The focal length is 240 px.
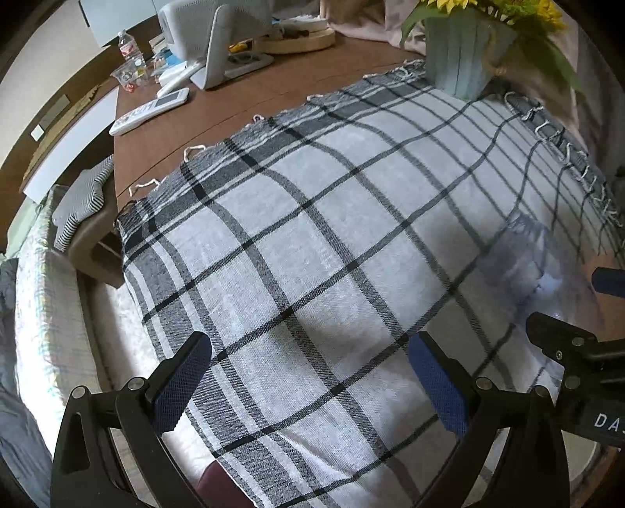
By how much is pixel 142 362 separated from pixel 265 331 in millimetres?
1006

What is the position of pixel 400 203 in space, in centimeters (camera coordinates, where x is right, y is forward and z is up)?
(7.2, 17.7, 4.9)

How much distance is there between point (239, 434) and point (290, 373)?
5.7cm

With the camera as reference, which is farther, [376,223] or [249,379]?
[376,223]

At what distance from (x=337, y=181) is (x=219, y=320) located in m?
0.140

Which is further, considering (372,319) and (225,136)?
(225,136)

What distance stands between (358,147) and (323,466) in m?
0.256

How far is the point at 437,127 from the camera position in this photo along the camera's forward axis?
0.212 m

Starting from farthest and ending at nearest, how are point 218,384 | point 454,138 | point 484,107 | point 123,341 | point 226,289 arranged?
point 123,341, point 484,107, point 454,138, point 226,289, point 218,384

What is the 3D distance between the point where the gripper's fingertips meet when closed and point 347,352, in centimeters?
3.2

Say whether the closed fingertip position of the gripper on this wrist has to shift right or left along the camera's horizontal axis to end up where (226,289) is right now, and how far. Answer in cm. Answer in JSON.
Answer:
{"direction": "left", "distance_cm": 5.9}

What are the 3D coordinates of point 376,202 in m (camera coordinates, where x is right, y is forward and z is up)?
(0.052, 0.178, 0.049)

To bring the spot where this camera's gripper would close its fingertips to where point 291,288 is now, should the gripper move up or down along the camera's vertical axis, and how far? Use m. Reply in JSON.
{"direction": "up", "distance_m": 0.019}

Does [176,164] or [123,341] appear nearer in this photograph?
[176,164]

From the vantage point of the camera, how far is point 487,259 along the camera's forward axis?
156mm

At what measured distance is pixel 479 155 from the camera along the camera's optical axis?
19.7 centimetres

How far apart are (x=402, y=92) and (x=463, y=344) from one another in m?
0.306

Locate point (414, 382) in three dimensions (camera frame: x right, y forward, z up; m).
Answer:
(0.067, 0.130, -0.075)

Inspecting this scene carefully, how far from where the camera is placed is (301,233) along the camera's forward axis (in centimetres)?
17.3

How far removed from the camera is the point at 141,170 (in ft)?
0.755

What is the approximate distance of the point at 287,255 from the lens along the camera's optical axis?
0.168 m

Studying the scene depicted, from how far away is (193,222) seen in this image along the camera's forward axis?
0.605ft

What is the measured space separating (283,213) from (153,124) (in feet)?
1.013

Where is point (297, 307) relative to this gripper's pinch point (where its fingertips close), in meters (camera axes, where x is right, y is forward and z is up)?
(-0.008, 0.023, 0.007)

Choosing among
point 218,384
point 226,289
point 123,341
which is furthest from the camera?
point 123,341

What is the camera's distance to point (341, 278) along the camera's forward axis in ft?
0.521

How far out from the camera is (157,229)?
0.183 metres
